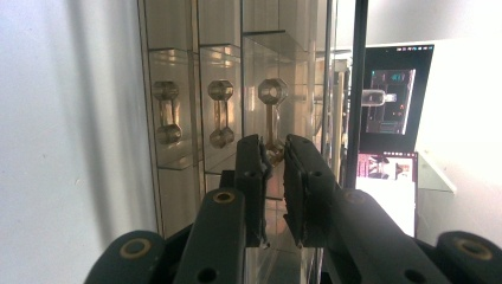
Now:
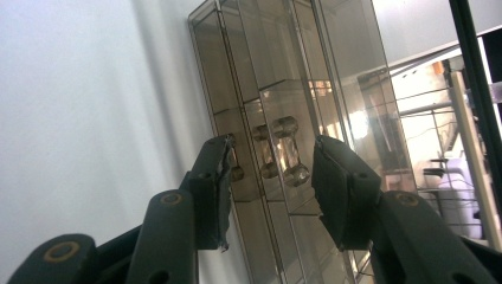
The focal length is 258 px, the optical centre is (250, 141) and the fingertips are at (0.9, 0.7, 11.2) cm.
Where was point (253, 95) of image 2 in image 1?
[219, 39]
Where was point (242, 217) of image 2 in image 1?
[164, 186]
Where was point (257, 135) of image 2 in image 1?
[215, 92]
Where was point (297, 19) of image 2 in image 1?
out of view
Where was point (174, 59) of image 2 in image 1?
out of view
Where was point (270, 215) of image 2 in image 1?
[205, 189]
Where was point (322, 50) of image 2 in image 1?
[327, 10]
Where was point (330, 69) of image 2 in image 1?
[330, 35]
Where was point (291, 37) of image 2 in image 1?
out of view
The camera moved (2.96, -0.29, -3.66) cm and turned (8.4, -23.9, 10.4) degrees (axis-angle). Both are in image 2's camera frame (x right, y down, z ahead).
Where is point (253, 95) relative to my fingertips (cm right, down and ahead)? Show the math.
Same point in image 1: (219, 39)
Lens distortion: small
Without the rotation = (219, 39) rotated by (-8.4, 23.9, -10.4) degrees = (313, 76)
Disparity in x = 313 - 253 = 60 px
Pixels from centre = 313 - 250 = 63 px
Depth = (focal length * move right - pixels from centre * move ahead) / disparity = (258 * 2.96 - 63 * (-3.66)) / 60 = (763.68 - (-230.58)) / 60 = 994.26 / 60 = 16.6 cm
Right of the camera = (x - centre x) * depth / focal length = (253 - 250) * 16.6 / 258 = 0.2 cm
Down from the camera = (y - centre y) * depth / focal length = (95 - 141) * 16.6 / 258 = -3.0 cm
From the fingertips = (right, down, depth) - fingertips = (0.2, -3.0, 16.6) - (0.9, 0.7, 11.2) = (-0.7, -3.7, 5.4) cm
Between the fingers? no
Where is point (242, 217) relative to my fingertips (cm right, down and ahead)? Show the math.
Same point in image 1: (164, 186)
Lens distortion: small
Without the rotation = (164, 186) rotated by (-8.4, 23.9, -10.4) degrees = (286, 229)
Disparity in x = 286 - 242 = 44 px
Pixels from centre = 286 - 250 = 36 px
Depth = (focal length * move right - pixels from centre * move ahead) / disparity = (258 * 2.96 - 36 * (-3.66)) / 44 = (763.68 - (-131.76)) / 44 = 895.44 / 44 = 20.4 cm
Right of the camera = (x - centre x) * depth / focal length = (242 - 250) * 20.4 / 258 = -0.6 cm
Down from the camera = (y - centre y) * depth / focal length = (217 - 141) * 20.4 / 258 = 6.0 cm
From the fingertips = (right, down, depth) - fingertips = (-0.6, 6.0, 20.4) - (0.9, 0.7, 11.2) = (-1.5, 5.3, 9.2) cm
Between the fingers? no
